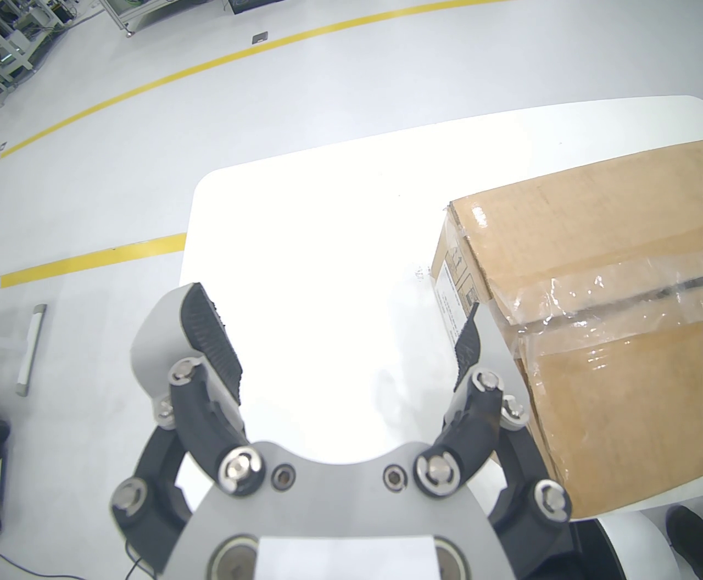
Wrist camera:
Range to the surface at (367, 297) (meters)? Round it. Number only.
0.39
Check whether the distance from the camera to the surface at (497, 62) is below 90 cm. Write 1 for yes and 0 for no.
0
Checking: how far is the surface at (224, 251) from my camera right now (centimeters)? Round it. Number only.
46
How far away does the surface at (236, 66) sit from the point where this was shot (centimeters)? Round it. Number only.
175
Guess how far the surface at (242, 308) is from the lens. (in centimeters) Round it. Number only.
42
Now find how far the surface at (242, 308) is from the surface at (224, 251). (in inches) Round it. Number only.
5
